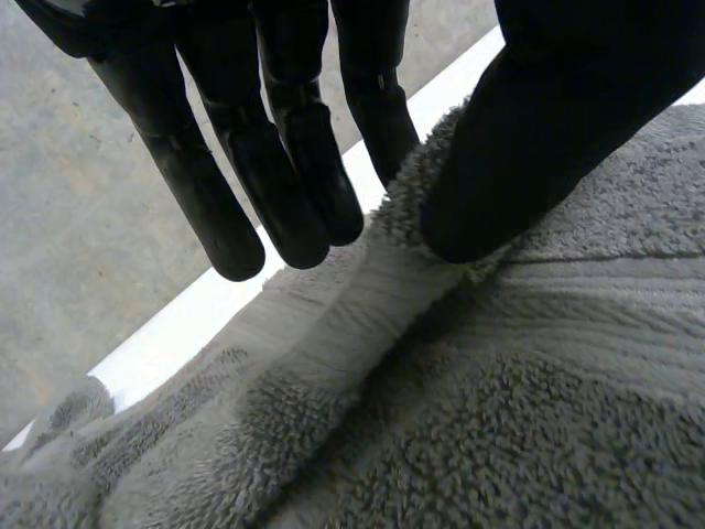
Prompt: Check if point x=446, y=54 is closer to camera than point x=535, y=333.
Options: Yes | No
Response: No

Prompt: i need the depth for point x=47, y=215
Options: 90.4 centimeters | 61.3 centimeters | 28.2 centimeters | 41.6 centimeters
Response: 41.6 centimeters

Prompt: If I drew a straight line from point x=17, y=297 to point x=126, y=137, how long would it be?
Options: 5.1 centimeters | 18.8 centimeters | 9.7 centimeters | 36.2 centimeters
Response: 18.8 centimeters

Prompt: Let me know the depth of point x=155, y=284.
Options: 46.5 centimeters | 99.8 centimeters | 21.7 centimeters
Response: 46.5 centimeters

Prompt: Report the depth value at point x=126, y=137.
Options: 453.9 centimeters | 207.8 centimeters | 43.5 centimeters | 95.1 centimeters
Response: 43.5 centimeters

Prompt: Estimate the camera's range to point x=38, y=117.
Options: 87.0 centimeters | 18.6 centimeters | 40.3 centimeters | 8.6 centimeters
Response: 40.3 centimeters

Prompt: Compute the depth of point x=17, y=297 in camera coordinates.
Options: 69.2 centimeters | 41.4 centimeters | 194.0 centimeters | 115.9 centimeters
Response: 41.4 centimeters

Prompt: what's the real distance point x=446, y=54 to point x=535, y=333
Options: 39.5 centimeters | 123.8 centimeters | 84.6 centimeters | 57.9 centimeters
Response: 57.9 centimeters

